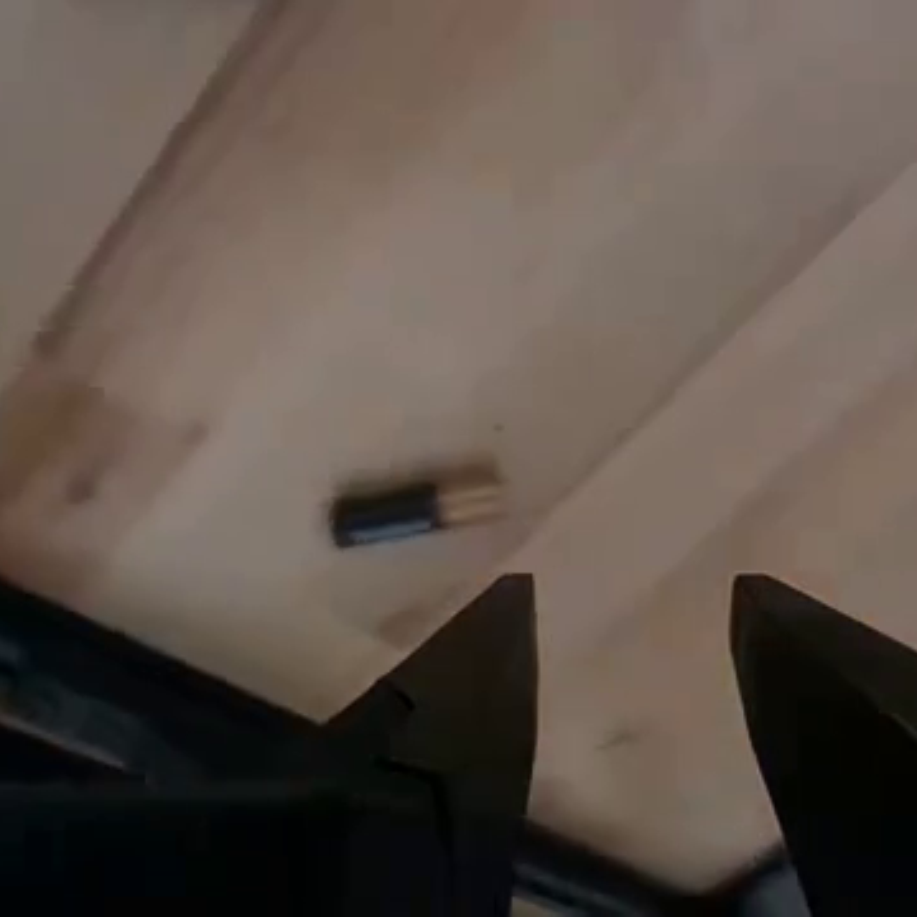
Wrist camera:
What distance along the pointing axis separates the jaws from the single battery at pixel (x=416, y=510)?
12.0 cm.
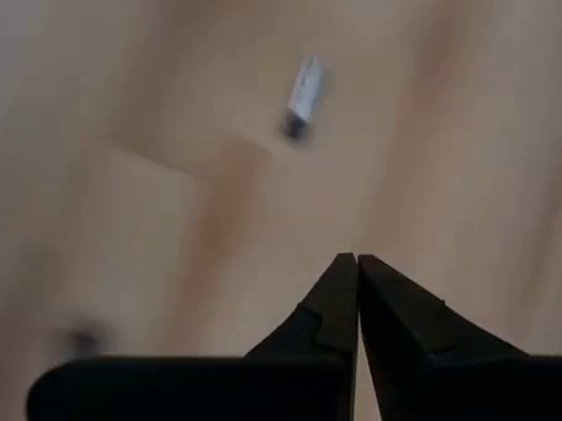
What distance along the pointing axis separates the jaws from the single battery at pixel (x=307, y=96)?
11.7 cm.
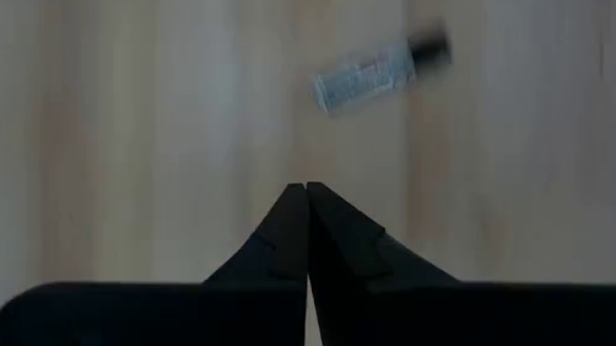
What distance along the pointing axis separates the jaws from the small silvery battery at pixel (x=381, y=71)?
2.9 cm.
